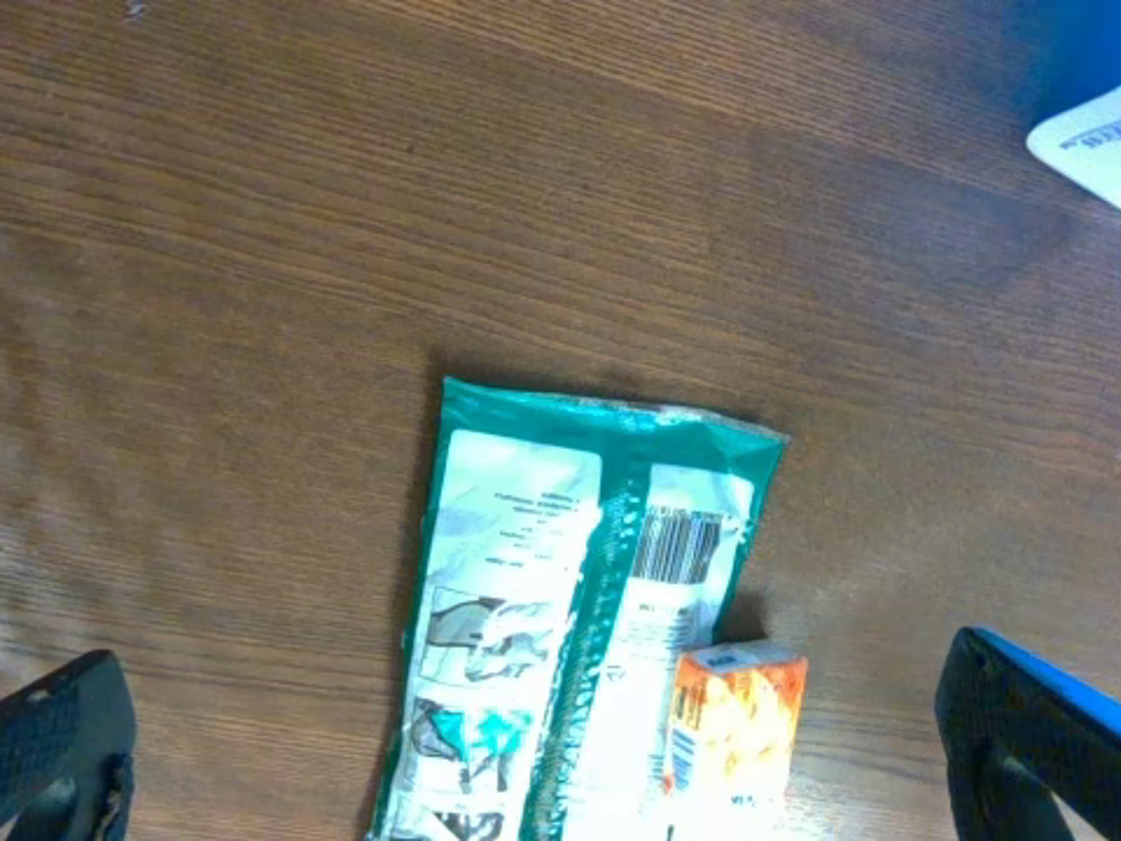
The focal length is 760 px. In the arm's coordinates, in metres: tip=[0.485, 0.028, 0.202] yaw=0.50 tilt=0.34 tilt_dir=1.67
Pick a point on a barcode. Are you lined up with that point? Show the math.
Barcode: pixel (680, 533)
Where the gripper would land: (448, 437)
Offset right in the picture ≈ 0.093 m
Offset up in the picture ≈ -0.041 m
Picture right, in the arm's axes = (cos(yaw), sin(yaw)) = (cos(0.50), sin(0.50)) = (0.878, 0.479)
Picture up, in the arm's axes = (-sin(yaw), cos(yaw)) = (-0.479, 0.878)
Move = offset right × picture right + offset up × picture up = 0.093 × (0.878, 0.479) + (-0.041) × (-0.479, 0.878) = (0.101, 0.009) m
Target = tip + move = (0.485, 0.028) + (0.101, 0.009) = (0.586, 0.037) m
Distance to move = √(0.101² + 0.009²) = 0.101 m
Lined up (within 0.02 m)? 0.101 ≥ 0.02, so no
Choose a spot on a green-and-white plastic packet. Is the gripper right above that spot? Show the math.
Green-and-white plastic packet: pixel (596, 494)
Where the gripper would land: (448, 437)
Offset right in the picture ≈ 0.057 m
Offset up in the picture ≈ -0.022 m
Picture right, in the arm's axes = (cos(yaw), sin(yaw)) = (cos(0.50), sin(0.50)) = (0.878, 0.479)
Picture up, in the arm's axes = (-sin(yaw), cos(yaw)) = (-0.479, 0.878)
Move = offset right × picture right + offset up × picture up = 0.057 × (0.878, 0.479) + (-0.022) × (-0.479, 0.878) = (0.061, 0.008) m
Target = tip + move = (0.485, 0.028) + (0.061, 0.008) = (0.546, 0.036) m
Distance to move = √(0.061² + 0.008²) = 0.062 m
Lined up (within 0.02 m)? 0.062 ≥ 0.02, so no
